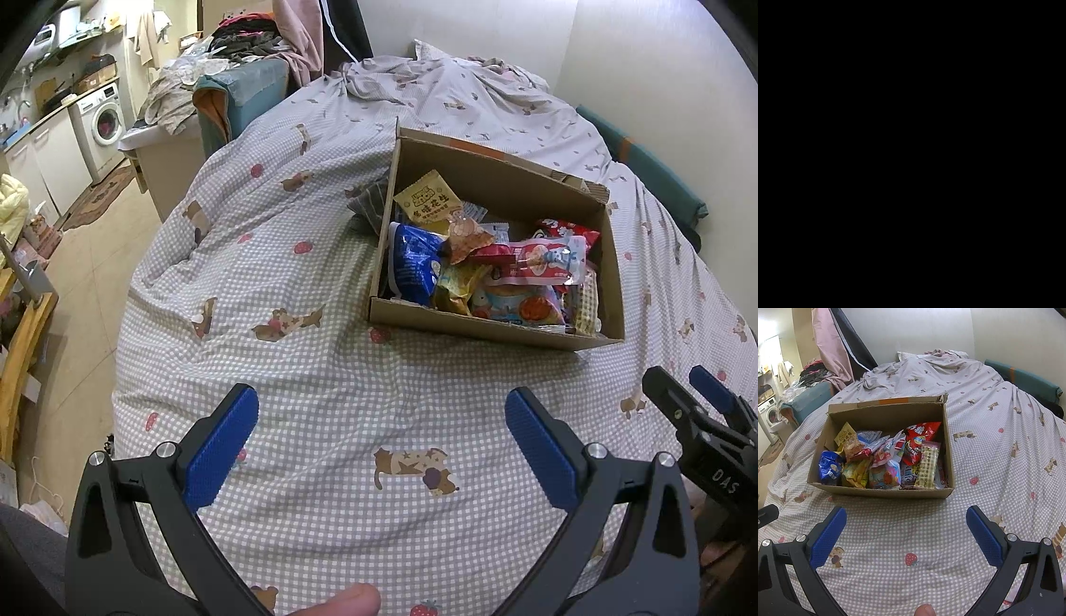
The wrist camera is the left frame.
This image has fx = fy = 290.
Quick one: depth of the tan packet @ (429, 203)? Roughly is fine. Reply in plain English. The camera is 301 millimetres from the tan packet @ (429, 203).
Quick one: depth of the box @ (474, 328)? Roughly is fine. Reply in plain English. The camera is 254 millimetres from the box @ (474, 328).
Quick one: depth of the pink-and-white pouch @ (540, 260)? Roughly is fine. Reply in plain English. The camera is 256 millimetres from the pink-and-white pouch @ (540, 260).
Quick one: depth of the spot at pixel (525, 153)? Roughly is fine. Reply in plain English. The camera is 616 millimetres from the spot at pixel (525, 153).
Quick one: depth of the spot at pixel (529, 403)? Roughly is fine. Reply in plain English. The camera is 91 millimetres from the spot at pixel (529, 403).
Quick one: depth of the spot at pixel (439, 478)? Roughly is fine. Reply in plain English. The camera is 214 millimetres from the spot at pixel (439, 478).
